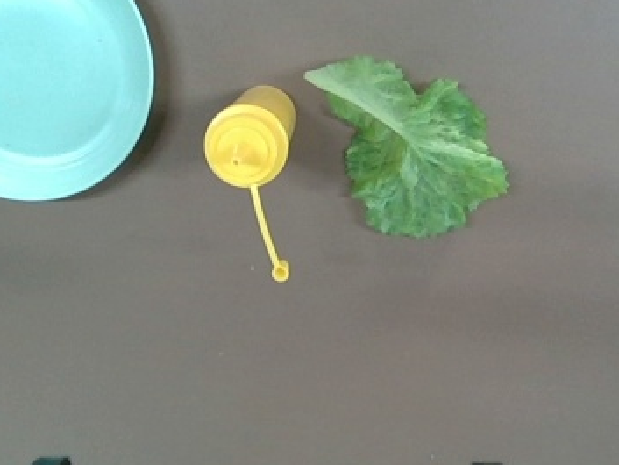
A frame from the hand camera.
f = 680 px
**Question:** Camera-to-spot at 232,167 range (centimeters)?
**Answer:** 37.8

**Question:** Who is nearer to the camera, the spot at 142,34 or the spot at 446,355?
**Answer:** spot at 142,34

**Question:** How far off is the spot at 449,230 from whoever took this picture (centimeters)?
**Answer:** 54.1

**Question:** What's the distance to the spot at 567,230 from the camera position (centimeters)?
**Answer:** 53.9

